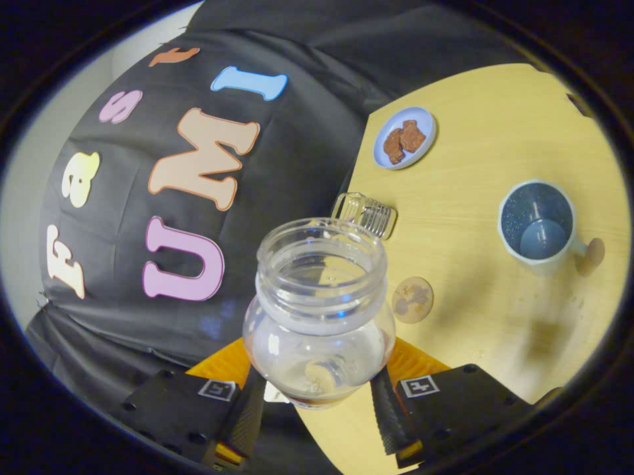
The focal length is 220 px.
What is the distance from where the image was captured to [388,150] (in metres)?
0.485

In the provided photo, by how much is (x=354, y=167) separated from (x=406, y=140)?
1.081 feet

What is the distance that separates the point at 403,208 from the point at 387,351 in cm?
37.3

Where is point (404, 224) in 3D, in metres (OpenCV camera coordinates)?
(0.166, -0.029, 0.389)

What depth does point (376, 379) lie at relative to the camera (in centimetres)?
8.1

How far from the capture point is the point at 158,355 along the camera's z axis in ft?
1.869

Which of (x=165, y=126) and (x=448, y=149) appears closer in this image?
(x=448, y=149)

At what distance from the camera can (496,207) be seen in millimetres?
229

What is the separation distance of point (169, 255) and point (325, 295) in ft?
2.373

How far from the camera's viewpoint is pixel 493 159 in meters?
0.240

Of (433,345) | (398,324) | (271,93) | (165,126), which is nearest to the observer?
(433,345)

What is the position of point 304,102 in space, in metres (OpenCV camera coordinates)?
(-0.047, -0.576, 0.654)

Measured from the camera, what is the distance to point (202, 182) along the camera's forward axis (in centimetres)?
60.3

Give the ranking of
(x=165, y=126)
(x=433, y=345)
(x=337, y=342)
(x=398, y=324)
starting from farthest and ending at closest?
(x=165, y=126) > (x=398, y=324) > (x=433, y=345) > (x=337, y=342)

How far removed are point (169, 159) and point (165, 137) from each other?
0.109 metres

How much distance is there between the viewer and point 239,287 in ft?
2.252

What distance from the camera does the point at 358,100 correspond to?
705mm

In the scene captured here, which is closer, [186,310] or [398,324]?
[398,324]

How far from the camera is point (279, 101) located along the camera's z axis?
2.064 feet

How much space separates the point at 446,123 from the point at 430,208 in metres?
0.241

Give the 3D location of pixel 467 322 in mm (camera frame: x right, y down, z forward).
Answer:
(198, 127, 213)

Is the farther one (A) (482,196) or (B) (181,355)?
(B) (181,355)

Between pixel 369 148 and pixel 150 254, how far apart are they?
0.837 m
